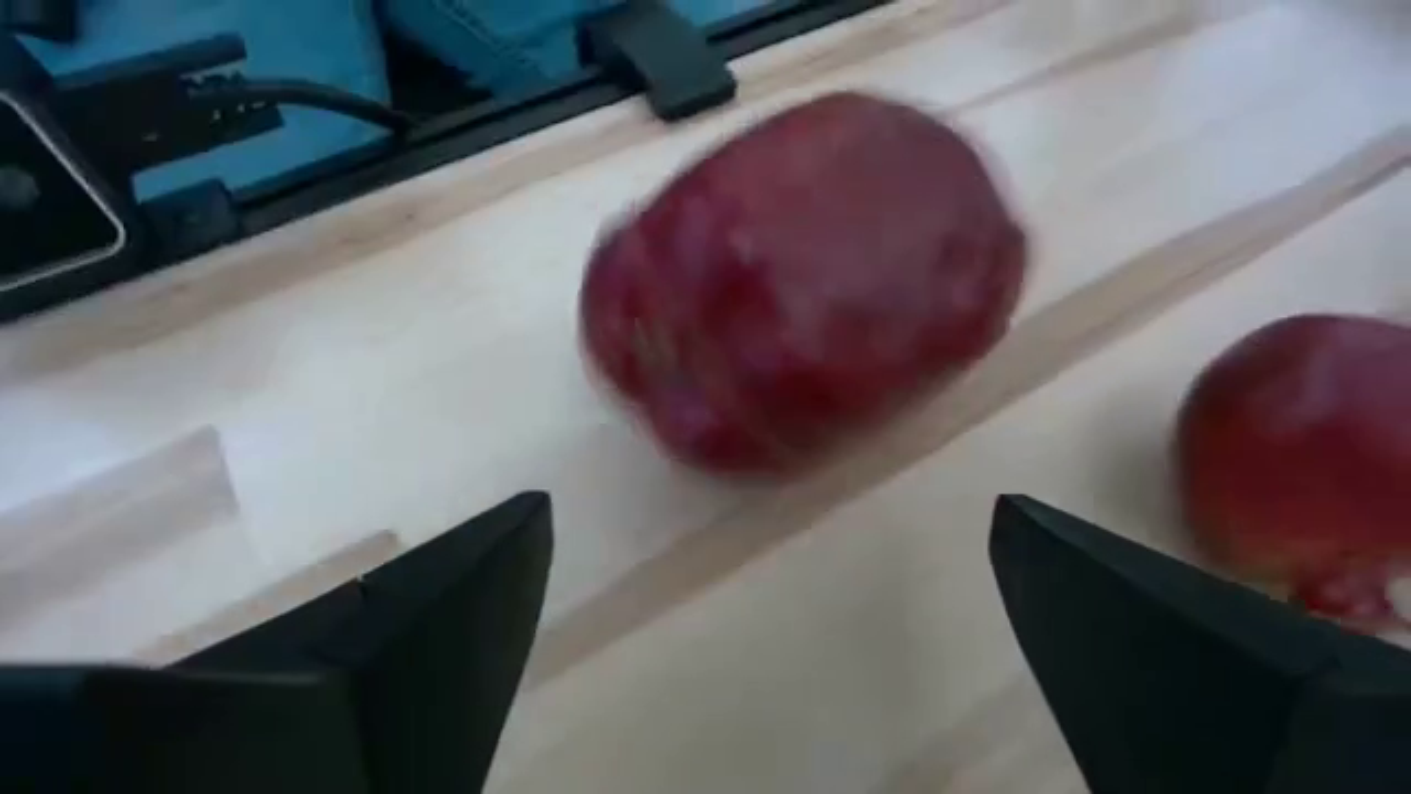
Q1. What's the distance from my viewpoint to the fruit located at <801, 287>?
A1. It's 10.7 centimetres away.

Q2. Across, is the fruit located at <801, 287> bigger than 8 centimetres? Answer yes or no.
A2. No

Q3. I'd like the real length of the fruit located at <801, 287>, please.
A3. I'd put the fruit located at <801, 287> at 7.2 centimetres.

